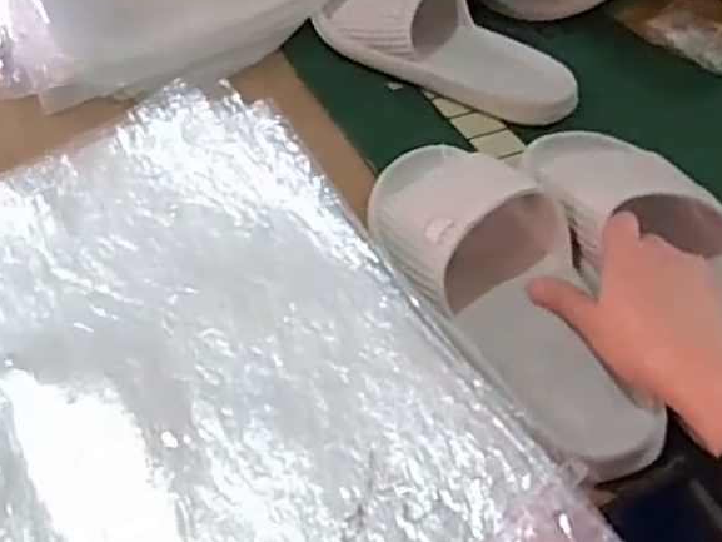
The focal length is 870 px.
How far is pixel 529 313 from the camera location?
0.585 meters

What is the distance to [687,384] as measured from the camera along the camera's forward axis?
1.587 feet

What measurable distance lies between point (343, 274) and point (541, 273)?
0.137 meters

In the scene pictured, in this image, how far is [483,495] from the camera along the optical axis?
0.457 metres

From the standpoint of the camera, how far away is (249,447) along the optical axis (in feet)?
1.578

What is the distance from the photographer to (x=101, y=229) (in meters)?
0.567

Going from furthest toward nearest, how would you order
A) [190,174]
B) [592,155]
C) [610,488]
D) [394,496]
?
[592,155] > [190,174] > [610,488] > [394,496]

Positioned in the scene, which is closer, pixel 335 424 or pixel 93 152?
pixel 335 424

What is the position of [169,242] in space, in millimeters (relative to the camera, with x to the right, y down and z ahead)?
(-128, -19, 568)

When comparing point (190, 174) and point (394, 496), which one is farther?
point (190, 174)

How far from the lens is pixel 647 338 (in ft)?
1.663

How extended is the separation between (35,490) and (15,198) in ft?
0.676

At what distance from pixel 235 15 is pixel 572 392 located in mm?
500

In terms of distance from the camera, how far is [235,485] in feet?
1.533

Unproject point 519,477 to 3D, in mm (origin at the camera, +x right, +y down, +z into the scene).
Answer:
(79, 103, 461)

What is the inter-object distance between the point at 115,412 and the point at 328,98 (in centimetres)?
40.1

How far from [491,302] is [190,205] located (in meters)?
0.211

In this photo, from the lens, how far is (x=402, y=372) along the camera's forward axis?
50.6 centimetres

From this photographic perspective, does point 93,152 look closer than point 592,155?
Yes

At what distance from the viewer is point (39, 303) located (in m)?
0.528

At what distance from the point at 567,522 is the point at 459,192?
0.246 metres

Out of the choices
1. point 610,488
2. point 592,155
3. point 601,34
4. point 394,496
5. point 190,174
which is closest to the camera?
point 394,496

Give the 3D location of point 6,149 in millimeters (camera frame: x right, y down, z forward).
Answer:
(-313, -107, 733)
